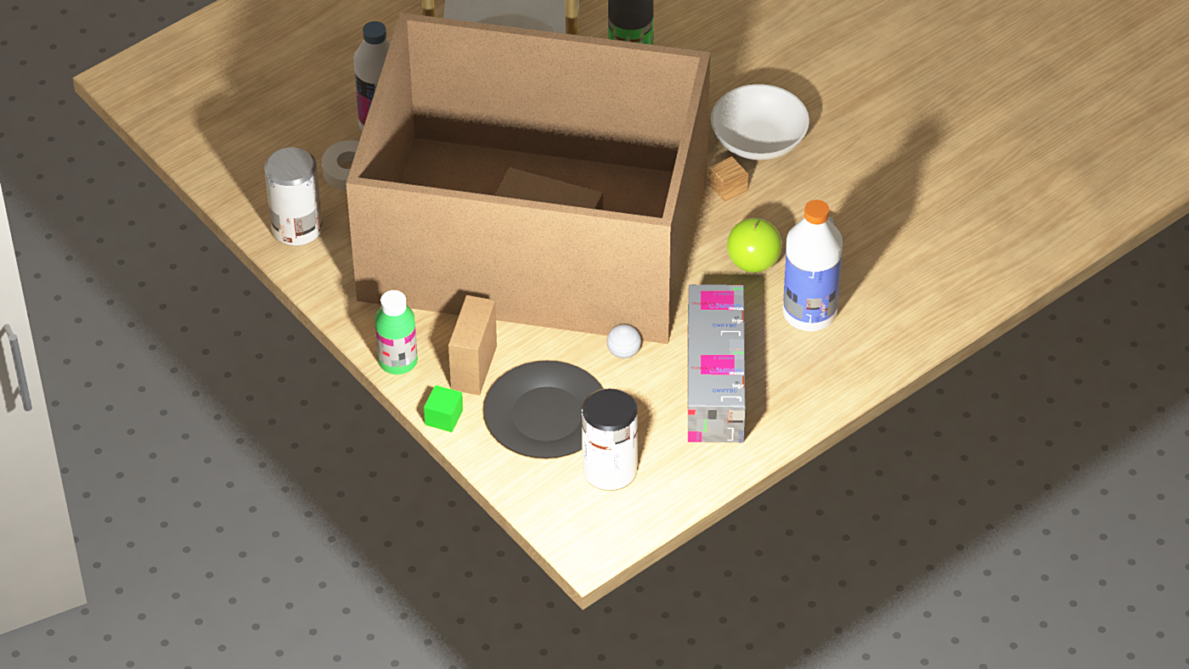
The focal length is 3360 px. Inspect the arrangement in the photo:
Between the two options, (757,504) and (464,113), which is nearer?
(464,113)

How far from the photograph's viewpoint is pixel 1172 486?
4894 mm

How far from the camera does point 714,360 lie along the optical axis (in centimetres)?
409.2

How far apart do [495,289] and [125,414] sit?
1.006 meters

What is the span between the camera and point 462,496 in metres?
4.890

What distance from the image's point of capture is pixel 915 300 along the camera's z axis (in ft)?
13.933

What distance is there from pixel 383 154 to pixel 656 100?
0.357m

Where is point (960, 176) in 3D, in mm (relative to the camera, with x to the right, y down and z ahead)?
(478, -207, 4384)

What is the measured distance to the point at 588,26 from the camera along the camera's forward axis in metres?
4.566

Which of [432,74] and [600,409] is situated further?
[432,74]

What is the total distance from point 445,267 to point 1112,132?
928 millimetres

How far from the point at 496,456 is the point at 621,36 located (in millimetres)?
647

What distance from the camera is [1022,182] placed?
4376mm

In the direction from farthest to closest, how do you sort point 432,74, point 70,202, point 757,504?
point 70,202, point 757,504, point 432,74

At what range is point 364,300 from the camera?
13.935ft

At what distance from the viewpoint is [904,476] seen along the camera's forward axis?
16.105ft

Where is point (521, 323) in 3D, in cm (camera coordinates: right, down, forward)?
(-9.2, -1.3, 422.5)
